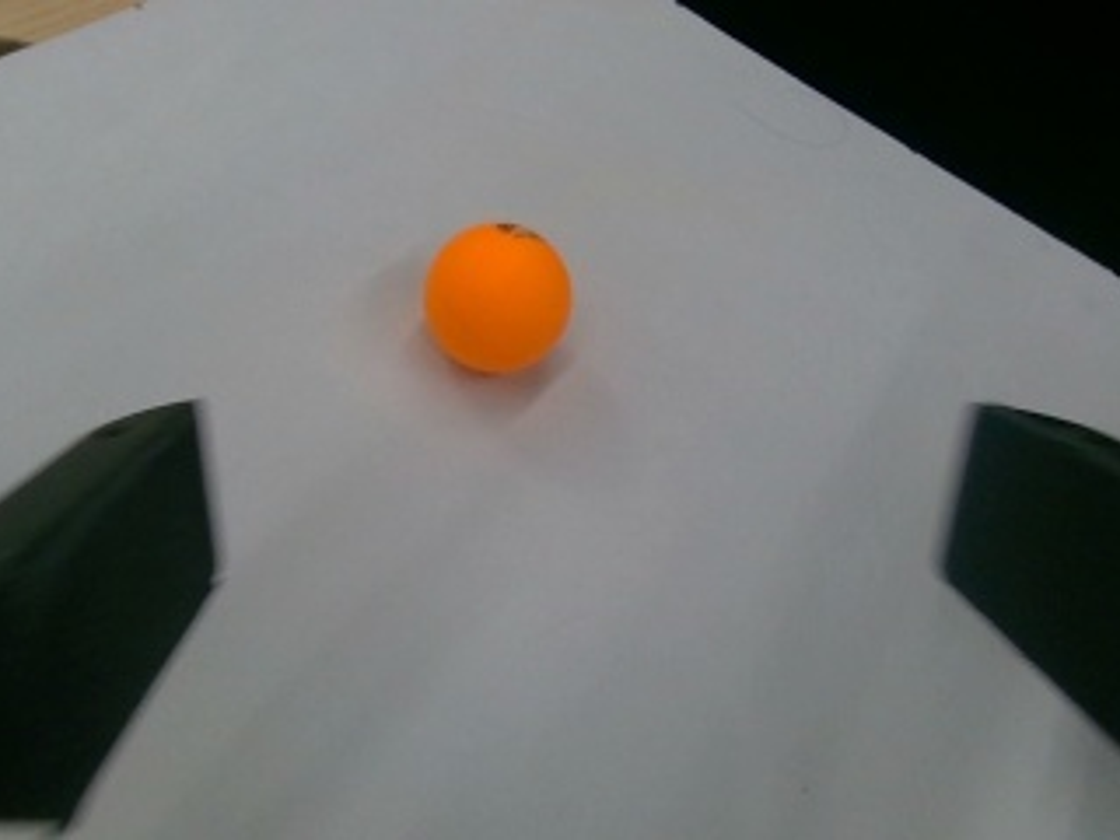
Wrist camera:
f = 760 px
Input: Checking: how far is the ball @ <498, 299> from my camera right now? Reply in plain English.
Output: The ball @ <498, 299> has a depth from the camera of 7.6 in.
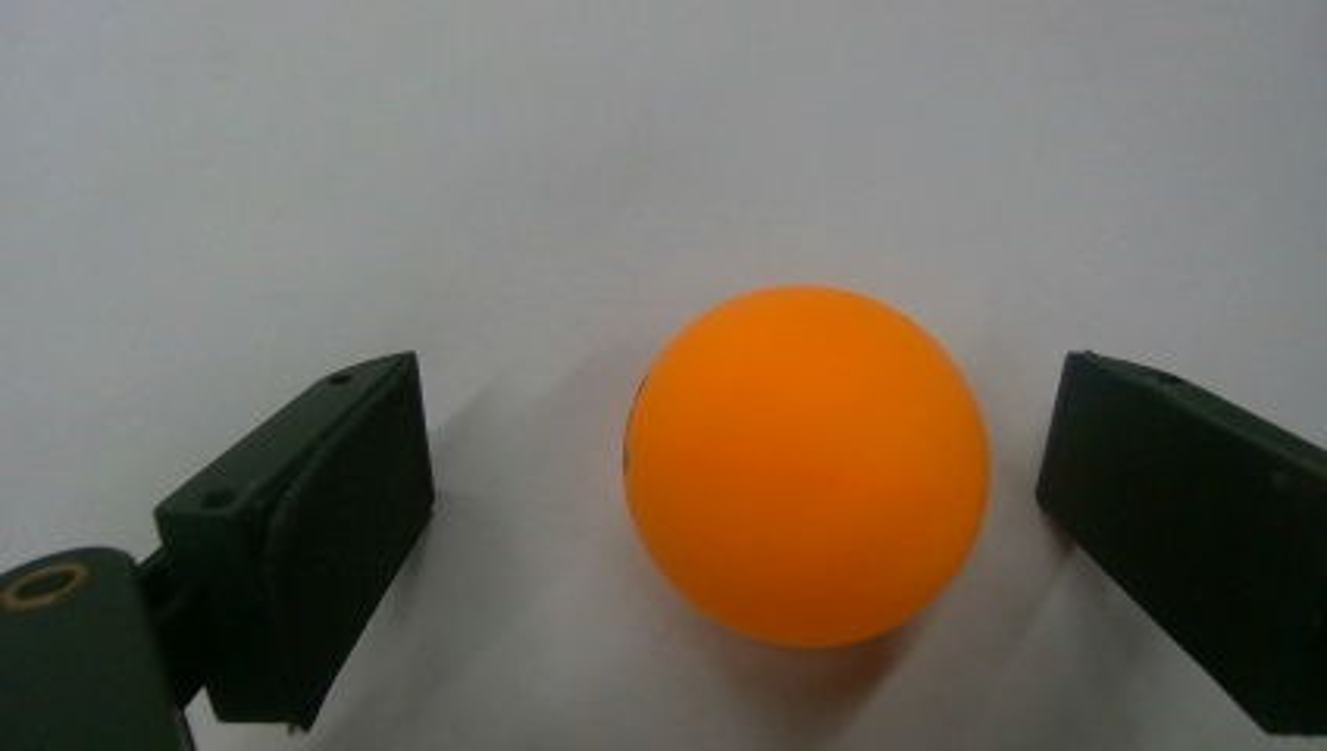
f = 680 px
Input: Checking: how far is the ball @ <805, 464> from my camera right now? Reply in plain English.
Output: The ball @ <805, 464> has a depth from the camera of 2.5 in.
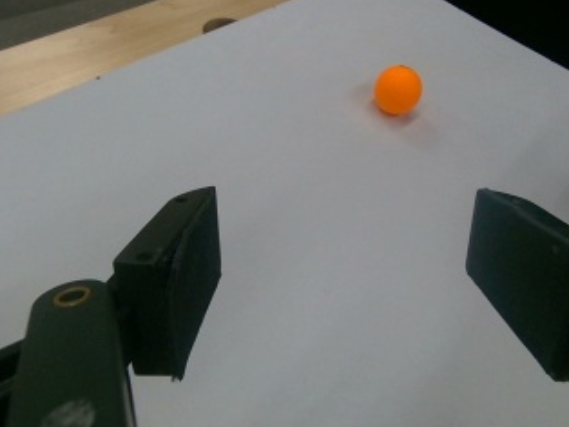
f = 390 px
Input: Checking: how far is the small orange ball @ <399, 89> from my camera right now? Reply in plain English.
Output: The small orange ball @ <399, 89> has a depth from the camera of 12.6 in.
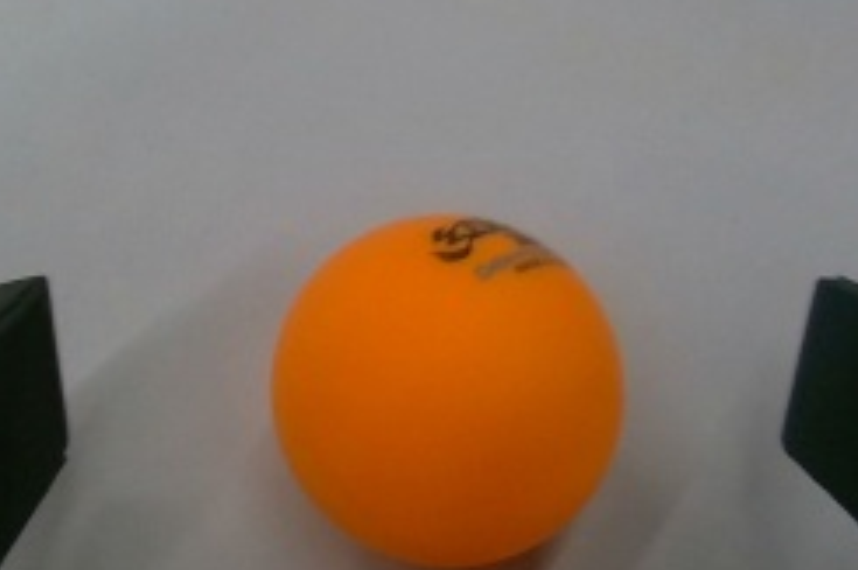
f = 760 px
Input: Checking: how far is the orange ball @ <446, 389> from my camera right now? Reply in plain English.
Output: The orange ball @ <446, 389> has a depth from the camera of 2.9 in.
